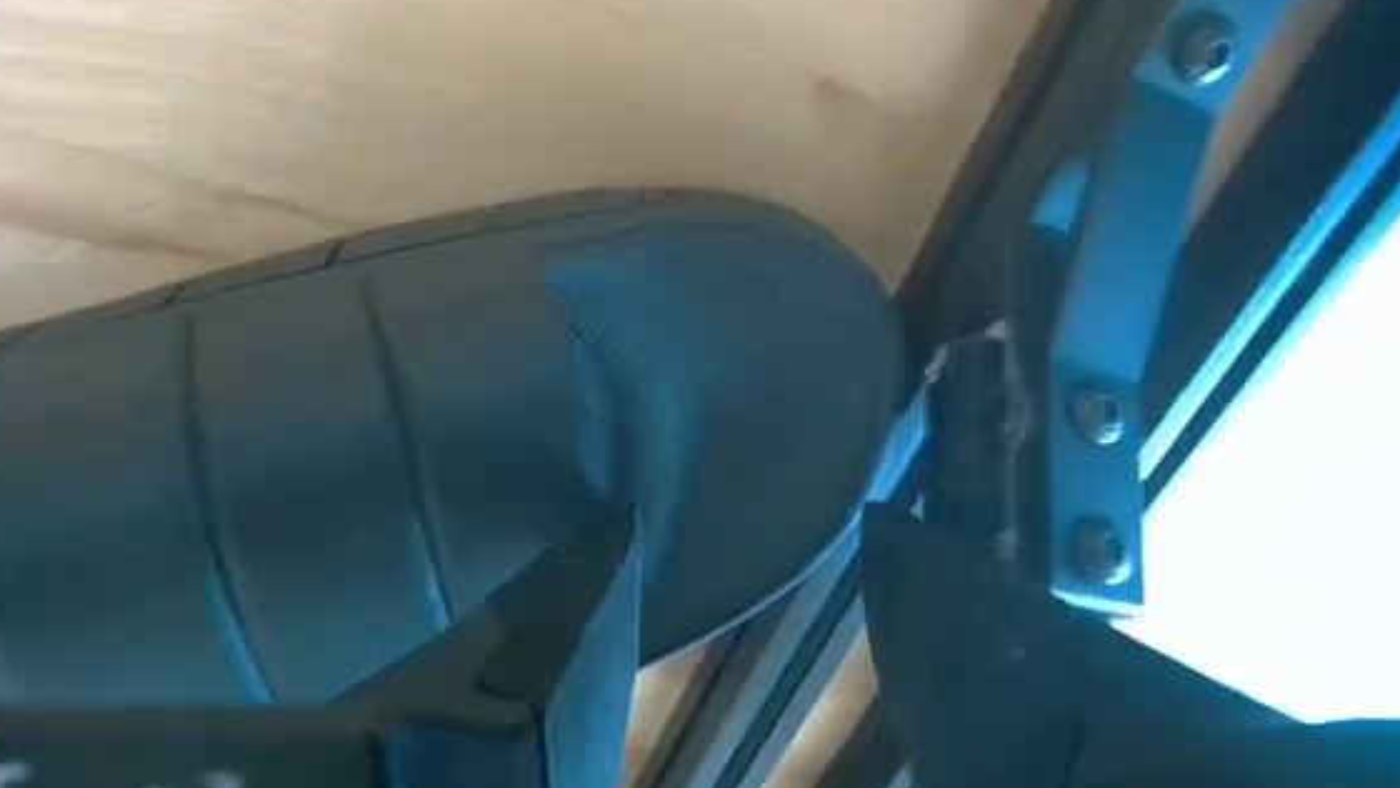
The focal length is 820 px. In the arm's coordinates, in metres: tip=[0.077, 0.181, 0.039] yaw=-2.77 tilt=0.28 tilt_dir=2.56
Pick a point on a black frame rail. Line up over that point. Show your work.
Black frame rail: at (1113, 318)
Where the gripper would land: (716, 402)
Offset right in the picture ~ 0.062 m
Offset up in the picture ~ 0.014 m
Picture right, in the arm's axes = (cos(yaw), sin(yaw)) = (cos(-2.77), sin(-2.77)) = (-0.932, -0.363)
Picture up, in the arm's axes = (-sin(yaw), cos(yaw)) = (0.363, -0.932)
Move = offset right * picture right + offset up * picture up = 0.062 * (-0.932, -0.363) + 0.014 * (0.363, -0.932) = (-0.053, -0.036) m
Goal = tip + move = (0.077, 0.181) + (-0.053, -0.036) = (0.024, 0.145) m
Length of the move = sqrt((-0.053)**2 + (-0.036)**2) = 0.064 m
Lined up before the move (within 0.02 m)? 0.064 >= 0.02, so no
